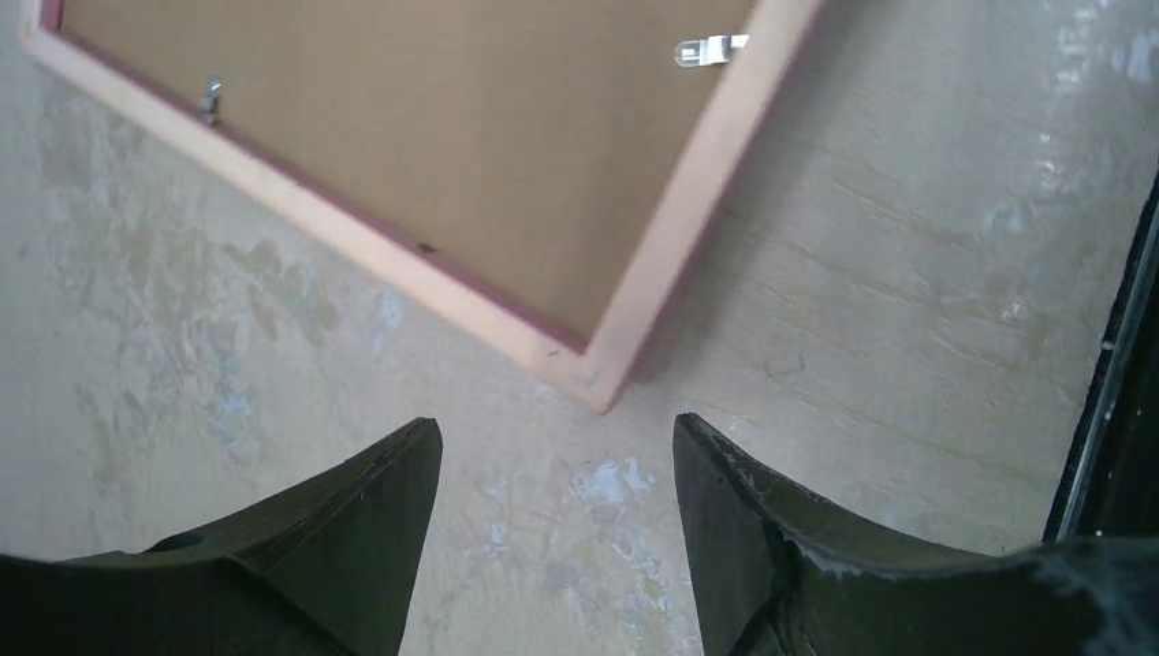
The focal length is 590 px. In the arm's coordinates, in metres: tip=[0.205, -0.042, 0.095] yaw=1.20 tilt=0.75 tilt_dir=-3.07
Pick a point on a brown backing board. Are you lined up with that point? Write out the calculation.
Brown backing board: pixel (451, 137)
Where the gripper would land if lowered straight down: (648, 364)
Offset right in the image ≈ -0.075 m
Offset up in the image ≈ 0.086 m
Image right, in the arm's axes = (cos(yaw), sin(yaw)) = (cos(1.20), sin(1.20)) = (0.362, 0.932)
Image up, in the arm's axes = (-sin(yaw), cos(yaw)) = (-0.932, 0.362)
Move = offset right × image right + offset up × image up = -0.075 × (0.362, 0.932) + 0.086 × (-0.932, 0.362) = (-0.107, -0.039) m
Goal = tip + move = (0.205, -0.042) + (-0.107, -0.039) = (0.098, -0.081) m
Length of the move = √((-0.107)² + (-0.039)²) = 0.114 m
Lined up (within 0.02 m)? 0.114 ≥ 0.02, so no
